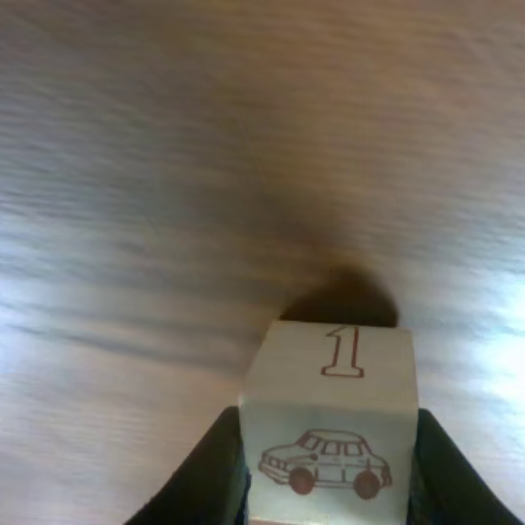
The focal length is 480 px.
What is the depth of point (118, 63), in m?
0.081
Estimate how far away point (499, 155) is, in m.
0.089
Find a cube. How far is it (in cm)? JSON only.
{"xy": [327, 401], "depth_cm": 8.2}
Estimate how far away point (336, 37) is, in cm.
7.9
